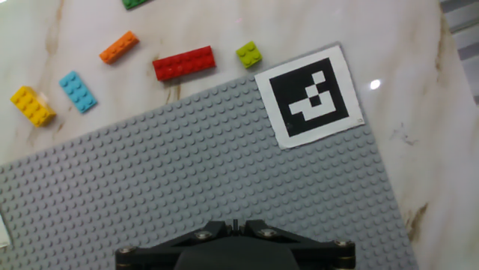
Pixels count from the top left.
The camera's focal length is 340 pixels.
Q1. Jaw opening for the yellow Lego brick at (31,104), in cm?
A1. approx. 1.8 cm

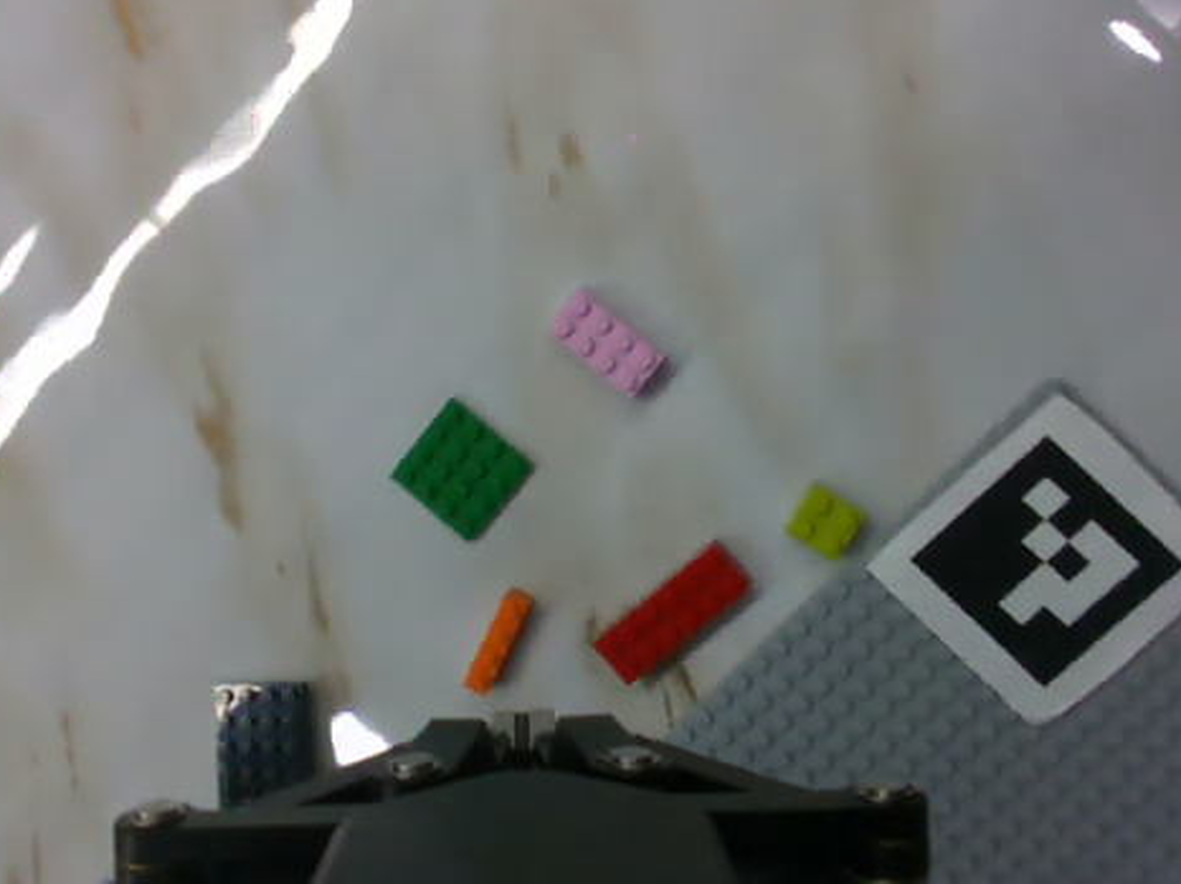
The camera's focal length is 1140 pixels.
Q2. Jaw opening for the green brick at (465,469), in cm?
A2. approx. 3.2 cm

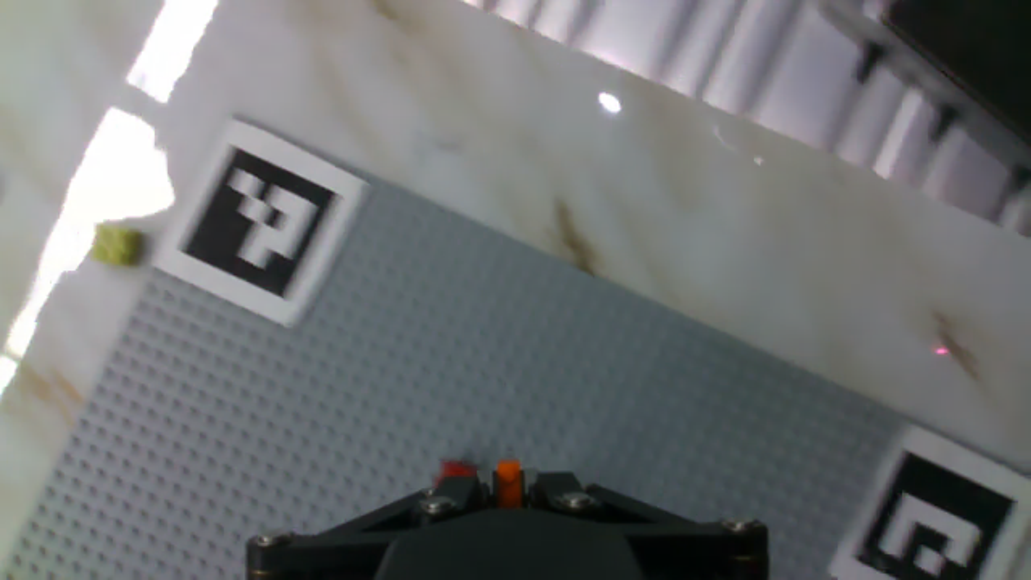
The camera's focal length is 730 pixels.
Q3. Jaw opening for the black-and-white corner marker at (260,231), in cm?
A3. approx. 6.5 cm

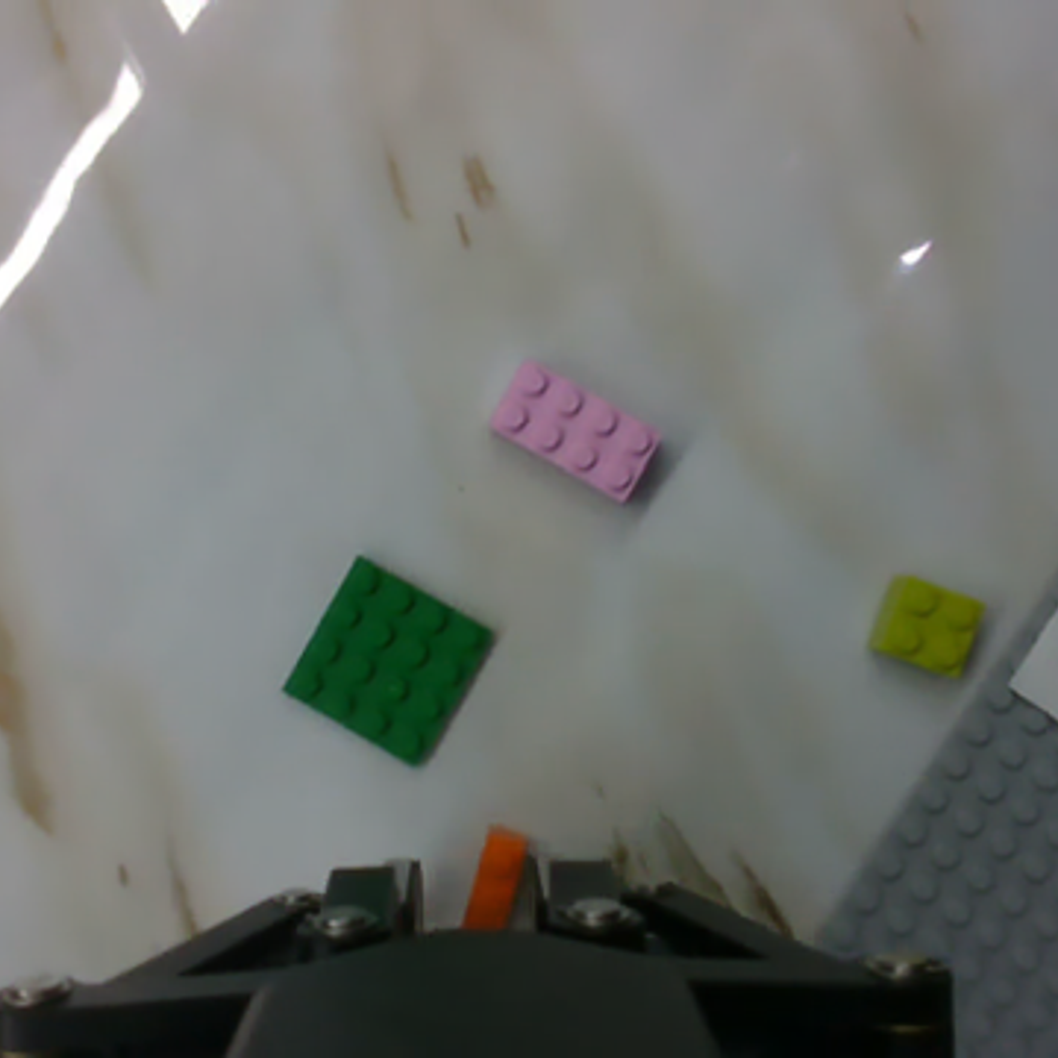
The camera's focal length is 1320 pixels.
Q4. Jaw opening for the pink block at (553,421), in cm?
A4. approx. 1.6 cm

